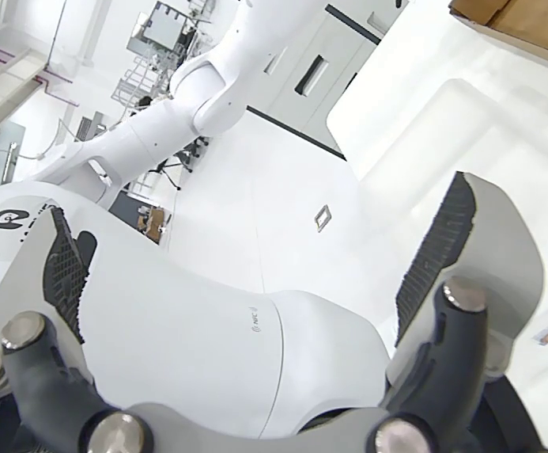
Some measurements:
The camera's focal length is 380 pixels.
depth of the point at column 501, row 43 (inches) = 20.7
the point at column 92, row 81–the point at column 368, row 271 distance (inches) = 211.9
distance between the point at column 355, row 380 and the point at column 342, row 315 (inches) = 4.0
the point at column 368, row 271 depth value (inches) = 59.6
